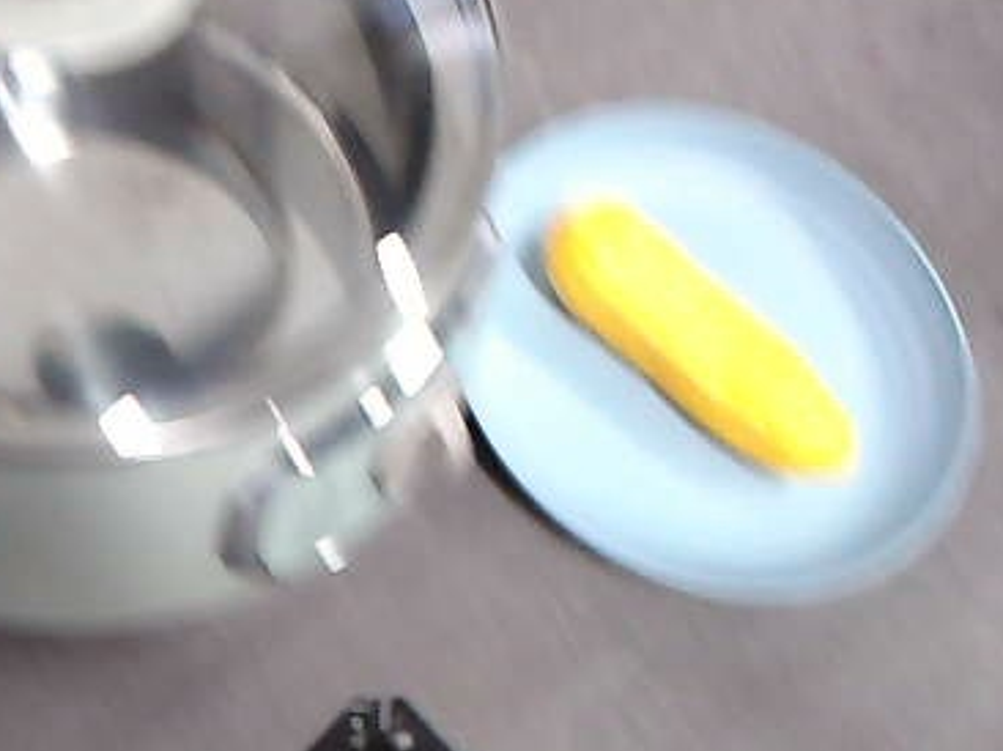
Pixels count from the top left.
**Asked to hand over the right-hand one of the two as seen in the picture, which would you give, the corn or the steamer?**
The corn.

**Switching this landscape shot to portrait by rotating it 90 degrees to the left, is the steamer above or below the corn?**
Below.

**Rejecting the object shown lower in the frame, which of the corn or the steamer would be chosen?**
The corn.

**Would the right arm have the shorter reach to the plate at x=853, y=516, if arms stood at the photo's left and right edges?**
Yes.

